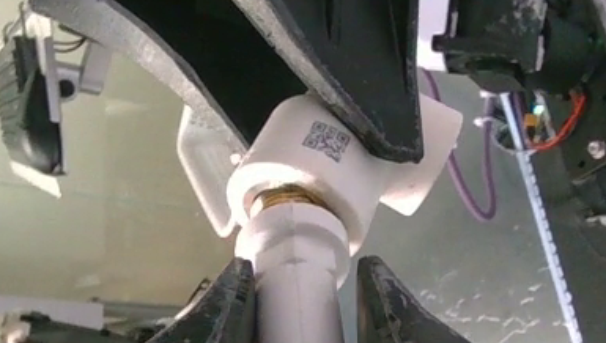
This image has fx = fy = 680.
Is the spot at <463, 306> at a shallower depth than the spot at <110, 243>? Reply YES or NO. YES
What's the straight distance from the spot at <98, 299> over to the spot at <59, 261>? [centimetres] 31 cm
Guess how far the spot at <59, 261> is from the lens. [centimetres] 199 cm
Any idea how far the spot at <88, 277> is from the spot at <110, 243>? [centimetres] 24 cm
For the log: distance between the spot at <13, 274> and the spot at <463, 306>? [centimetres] 171 cm
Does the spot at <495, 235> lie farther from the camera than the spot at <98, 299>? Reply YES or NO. NO
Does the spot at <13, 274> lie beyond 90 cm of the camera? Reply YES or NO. YES
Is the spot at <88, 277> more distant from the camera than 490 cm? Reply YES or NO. NO
